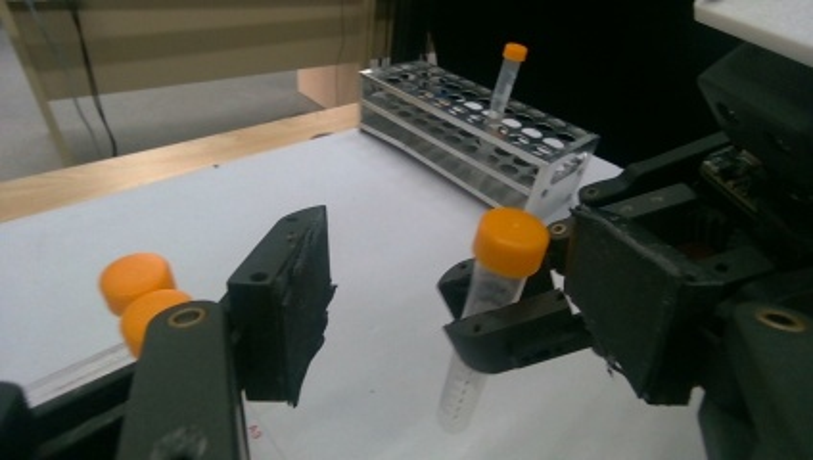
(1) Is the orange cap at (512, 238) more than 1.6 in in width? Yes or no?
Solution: no
